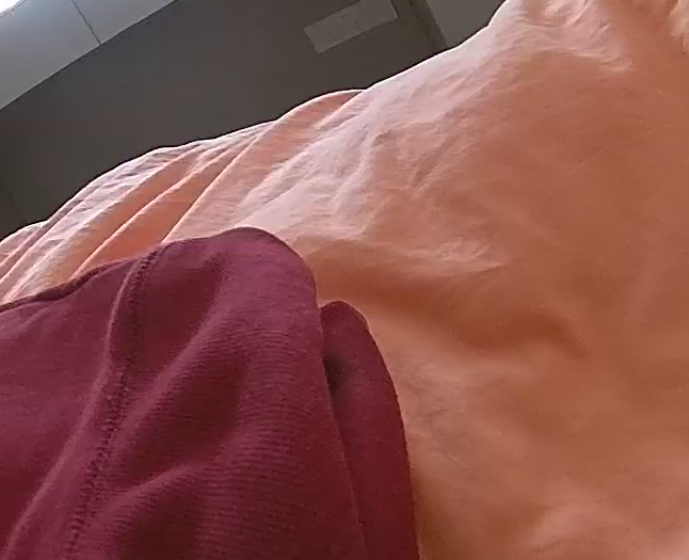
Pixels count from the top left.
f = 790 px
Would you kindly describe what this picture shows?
The picture shows a close view of a maroon fabric with a visible seam against a large, wrinkled orange cloth, with a dark grey surface behind them.
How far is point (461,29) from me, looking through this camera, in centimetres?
~162.1 centimetres
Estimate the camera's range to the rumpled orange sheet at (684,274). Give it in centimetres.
~20.2 centimetres
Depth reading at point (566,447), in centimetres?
~18.2 centimetres
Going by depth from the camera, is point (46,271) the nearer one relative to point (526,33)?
Nope
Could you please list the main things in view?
Maroon fabric, orange fabric, dark grey surface
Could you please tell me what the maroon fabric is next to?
The maroon fabric is next to a wrinkled orange fabric.
